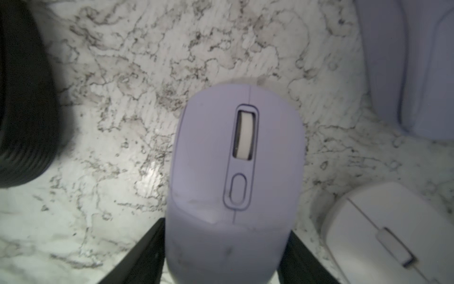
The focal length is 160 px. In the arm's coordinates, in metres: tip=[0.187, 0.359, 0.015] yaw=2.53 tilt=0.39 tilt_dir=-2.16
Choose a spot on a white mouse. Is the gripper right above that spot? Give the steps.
White mouse: at (388, 238)
Where the gripper would land: (222, 227)
Gap right in the picture: about 0.079 m
Gap up in the picture: about 0.010 m (measured in the arm's xy plane; from this camera angle, the point appears below the landing spot)
Picture right, in the arm's axes = (cos(yaw), sin(yaw)) = (cos(2.53), sin(2.53)) = (-0.819, 0.574)
Picture up, in the arm's axes = (-sin(yaw), cos(yaw)) = (-0.574, -0.819)
Move = gap right * picture right + gap up * picture up = 0.079 * (-0.819, 0.574) + 0.010 * (-0.574, -0.819) = (-0.070, 0.037) m
Goal = tip + move = (0.187, 0.359) + (-0.070, 0.037) = (0.117, 0.396) m
Distance to move = sqrt((-0.070)^2 + 0.037^2) = 0.079 m
Lined up (within 0.02 m)? 0.079 >= 0.02, so no
